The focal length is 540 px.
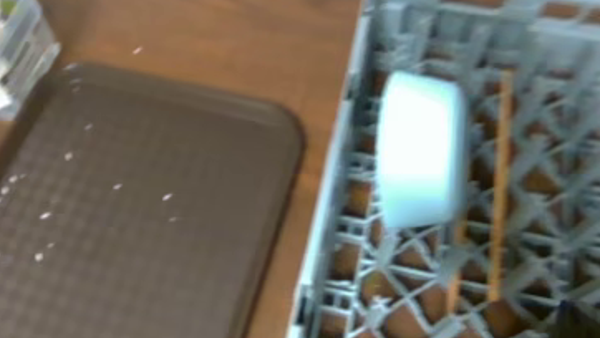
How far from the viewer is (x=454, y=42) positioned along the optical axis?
581 millimetres

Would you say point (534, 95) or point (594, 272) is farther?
point (534, 95)

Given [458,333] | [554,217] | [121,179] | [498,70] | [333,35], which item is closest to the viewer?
[458,333]

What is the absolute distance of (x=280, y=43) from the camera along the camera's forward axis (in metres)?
0.611

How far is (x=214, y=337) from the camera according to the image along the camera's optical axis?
46.4 centimetres

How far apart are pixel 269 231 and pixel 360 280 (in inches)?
3.76

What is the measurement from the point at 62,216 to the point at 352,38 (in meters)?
0.363

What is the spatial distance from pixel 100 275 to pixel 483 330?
33.8cm

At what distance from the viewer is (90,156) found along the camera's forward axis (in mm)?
545

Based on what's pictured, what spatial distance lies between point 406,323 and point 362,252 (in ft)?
0.230

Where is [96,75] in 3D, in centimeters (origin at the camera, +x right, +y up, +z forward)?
(-22.8, 10.5, 58.9)

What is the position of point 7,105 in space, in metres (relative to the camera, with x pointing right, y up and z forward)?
(-0.306, 0.067, 0.545)

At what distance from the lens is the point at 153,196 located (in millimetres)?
524

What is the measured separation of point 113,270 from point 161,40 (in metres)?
0.274

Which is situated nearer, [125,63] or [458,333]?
[458,333]

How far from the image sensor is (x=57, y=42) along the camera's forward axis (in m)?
0.596

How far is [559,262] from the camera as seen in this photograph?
47.6 centimetres

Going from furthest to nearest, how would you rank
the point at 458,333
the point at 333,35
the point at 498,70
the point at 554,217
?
the point at 333,35 > the point at 498,70 > the point at 554,217 > the point at 458,333

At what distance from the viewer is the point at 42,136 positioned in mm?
557

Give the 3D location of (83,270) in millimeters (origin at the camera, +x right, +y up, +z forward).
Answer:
(-201, -94, 492)

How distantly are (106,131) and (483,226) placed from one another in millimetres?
385

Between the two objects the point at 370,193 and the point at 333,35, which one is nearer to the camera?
the point at 370,193

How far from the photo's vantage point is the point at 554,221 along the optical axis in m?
0.493
